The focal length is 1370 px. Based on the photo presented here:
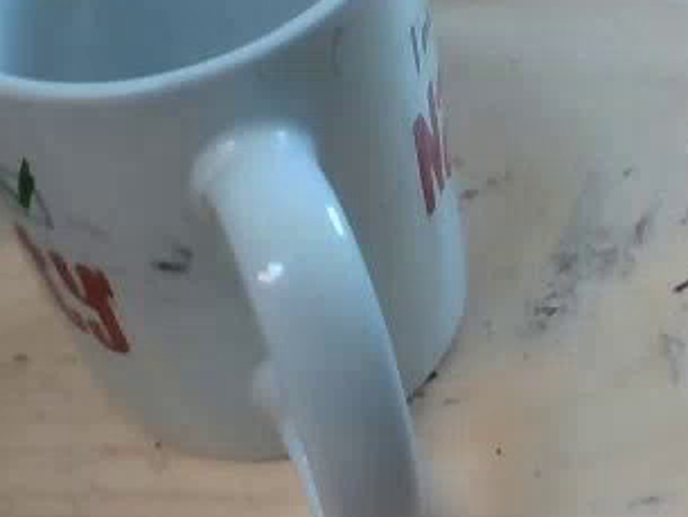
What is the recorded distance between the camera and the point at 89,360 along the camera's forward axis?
0.268m

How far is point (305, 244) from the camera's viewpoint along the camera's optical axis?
0.191m

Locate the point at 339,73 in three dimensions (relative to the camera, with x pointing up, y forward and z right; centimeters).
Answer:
(2.8, 21.1, -0.1)

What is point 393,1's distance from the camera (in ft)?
0.714

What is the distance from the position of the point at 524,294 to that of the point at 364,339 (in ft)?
0.325

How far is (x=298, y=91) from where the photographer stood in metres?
0.207

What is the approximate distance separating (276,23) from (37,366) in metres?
0.087

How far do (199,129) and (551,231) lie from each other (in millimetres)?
111

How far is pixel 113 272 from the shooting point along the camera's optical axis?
228mm

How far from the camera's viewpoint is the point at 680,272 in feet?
0.919

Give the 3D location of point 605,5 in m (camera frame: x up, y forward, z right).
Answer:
(0.062, 0.337, 0.064)

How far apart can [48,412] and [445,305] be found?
8.4 cm

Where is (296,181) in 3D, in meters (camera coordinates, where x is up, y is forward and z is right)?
(0.011, 0.198, -0.007)

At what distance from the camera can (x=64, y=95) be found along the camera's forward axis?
200 mm

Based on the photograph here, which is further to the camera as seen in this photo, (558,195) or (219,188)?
(558,195)

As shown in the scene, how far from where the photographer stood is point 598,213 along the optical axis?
294 mm

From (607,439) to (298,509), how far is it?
60 millimetres

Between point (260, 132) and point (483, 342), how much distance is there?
0.090 meters

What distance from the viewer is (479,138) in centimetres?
31.5

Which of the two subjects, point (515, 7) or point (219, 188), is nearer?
point (219, 188)

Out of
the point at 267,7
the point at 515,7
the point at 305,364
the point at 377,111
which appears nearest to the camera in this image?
the point at 305,364

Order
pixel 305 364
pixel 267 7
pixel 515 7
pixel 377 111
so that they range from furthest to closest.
pixel 515 7 → pixel 267 7 → pixel 377 111 → pixel 305 364

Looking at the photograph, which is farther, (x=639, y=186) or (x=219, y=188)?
(x=639, y=186)
